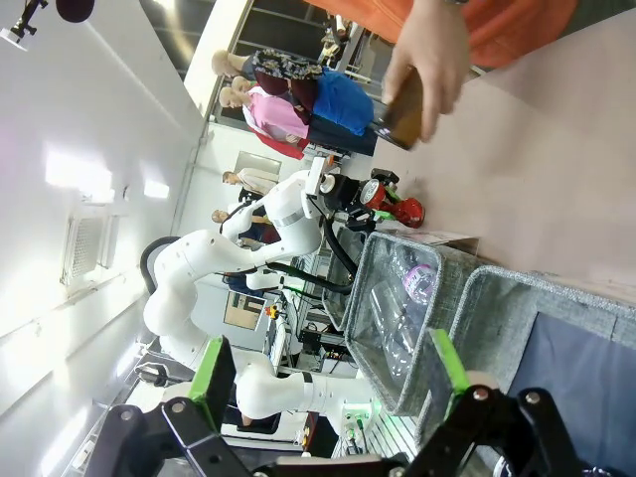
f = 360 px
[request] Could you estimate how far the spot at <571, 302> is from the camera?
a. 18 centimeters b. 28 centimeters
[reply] b
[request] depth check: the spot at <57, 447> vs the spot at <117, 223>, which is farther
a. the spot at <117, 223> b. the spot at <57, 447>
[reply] a
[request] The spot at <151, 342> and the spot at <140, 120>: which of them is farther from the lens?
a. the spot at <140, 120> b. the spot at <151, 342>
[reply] b
